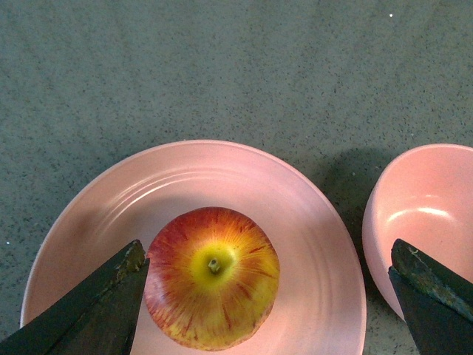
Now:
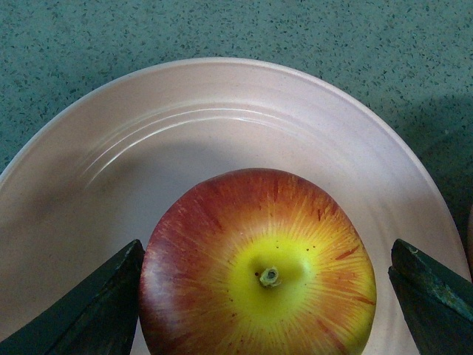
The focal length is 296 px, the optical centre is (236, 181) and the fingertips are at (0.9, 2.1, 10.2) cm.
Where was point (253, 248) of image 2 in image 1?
[204, 248]
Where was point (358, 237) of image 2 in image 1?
[267, 242]
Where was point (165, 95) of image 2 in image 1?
[155, 167]
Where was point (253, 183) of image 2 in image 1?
[204, 214]
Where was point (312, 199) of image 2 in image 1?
[238, 221]
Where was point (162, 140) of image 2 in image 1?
[155, 196]
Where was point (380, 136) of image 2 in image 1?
[300, 182]
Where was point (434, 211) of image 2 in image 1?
[337, 228]
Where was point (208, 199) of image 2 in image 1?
[180, 224]
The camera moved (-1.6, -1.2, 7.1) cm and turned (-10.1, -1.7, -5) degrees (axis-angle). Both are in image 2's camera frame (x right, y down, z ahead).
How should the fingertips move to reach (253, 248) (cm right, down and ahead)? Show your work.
Same point in image 1: (204, 248)
Lens distortion: small
Without the rotation = (204, 248) rotated by (10.1, 1.7, 5) degrees = (210, 192)
Disparity in y = 192 - 248 = -56 px
Pixels from centre = 192 - 181 = 11 px
Depth = (focal length * move down - pixels from centre * move ahead) / disparity = (296 * (-1.2) - 11 * 7.1) / (-56) = (-355.2 - 78.1) / (-56) = -433.3 / (-56) = 7.7 cm
Right of the camera = (x - centre x) * depth / focal length = (253 - 236) * 7.7 / 296 = 0.4 cm
Down from the camera = (y - centre y) * depth / focal length = (248 - 181) * 7.7 / 296 = 1.7 cm
From the fingertips = (right, down, depth) - fingertips = (0.4, 1.7, 7.7) - (0.9, 2.1, 10.2) = (-0.5, -0.4, -2.5) cm
Between the fingers? maybe
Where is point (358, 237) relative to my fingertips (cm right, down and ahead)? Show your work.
Same point in image 1: (267, 242)
Lens distortion: small
Without the rotation = (267, 242) rotated by (10.1, 1.7, 5) degrees = (272, 192)
Disparity in x = 272 - 358 = -86 px
Pixels from centre = 272 - 236 = 36 px
Depth = (focal length * move right - pixels from centre * move ahead) / disparity = (296 * (-1.6) - 36 * 7.1) / (-86) = (-473.6 - 255.6) / (-86) = -729.2 / (-86) = 8.5 cm
Right of the camera = (x - centre x) * depth / focal length = (358 - 236) * 8.5 / 296 = 3.5 cm
Down from the camera = (y - centre y) * depth / focal length = (237 - 181) * 8.5 / 296 = 1.6 cm
From the fingertips = (right, down, depth) - fingertips = (3.5, 1.6, 8.5) - (0.9, 2.1, 10.2) = (2.6, -0.5, -1.7) cm
Between the fingers? maybe
